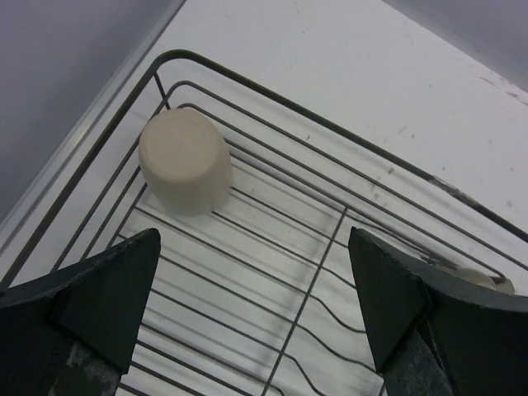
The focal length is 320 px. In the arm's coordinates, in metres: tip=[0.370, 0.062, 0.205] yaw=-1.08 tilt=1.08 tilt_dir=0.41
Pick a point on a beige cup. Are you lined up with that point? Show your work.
Beige cup: pixel (184, 153)
Where the gripper would land, going straight down: (229, 265)
Offset right in the image ≈ -0.039 m
Offset up in the image ≈ 0.070 m
Image right, in the arm's axes = (cos(yaw), sin(yaw)) = (cos(-1.08), sin(-1.08)) = (0.471, -0.882)
Image up, in the arm's axes = (-sin(yaw), cos(yaw)) = (0.882, 0.471)
Move = offset right * image right + offset up * image up = -0.039 * (0.471, -0.882) + 0.070 * (0.882, 0.471) = (0.043, 0.067) m
Target = tip + move = (0.370, 0.062) + (0.043, 0.067) = (0.413, 0.129) m
Length of the move = sqrt(0.043^2 + 0.067^2) = 0.080 m
Lined up (within 0.02 m)? 0.080 >= 0.02, so no
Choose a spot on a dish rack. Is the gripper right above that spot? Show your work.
Dish rack: pixel (253, 313)
Where the gripper would land, going straight down: (229, 265)
Offset right in the image ≈ 0.026 m
Offset up in the image ≈ -0.048 m
Image right, in the arm's axes = (cos(yaw), sin(yaw)) = (cos(-1.08), sin(-1.08)) = (0.471, -0.882)
Image up, in the arm's axes = (-sin(yaw), cos(yaw)) = (0.882, 0.471)
Move = offset right * image right + offset up * image up = 0.026 * (0.471, -0.882) + (-0.048) * (0.882, 0.471) = (-0.030, -0.046) m
Target = tip + move = (0.370, 0.062) + (-0.030, -0.046) = (0.340, 0.016) m
Length of the move = sqrt((-0.030)^2 + (-0.046)^2) = 0.055 m
Lined up (within 0.02 m)? 0.055 >= 0.02, so no
